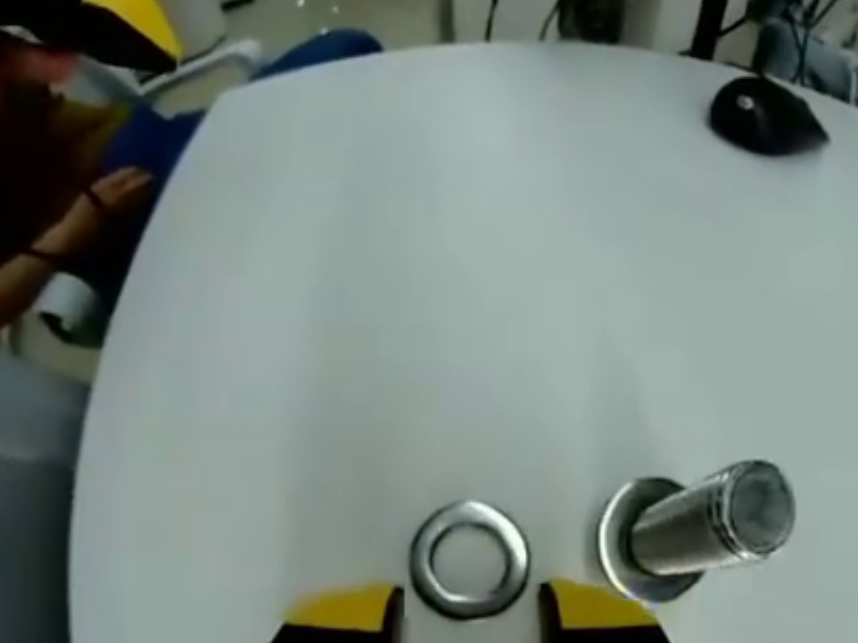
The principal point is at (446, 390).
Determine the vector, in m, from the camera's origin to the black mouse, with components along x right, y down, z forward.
(0.178, -0.160, 0.183)
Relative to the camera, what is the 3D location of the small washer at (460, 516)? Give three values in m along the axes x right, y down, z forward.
(0.002, 0.040, 0.133)
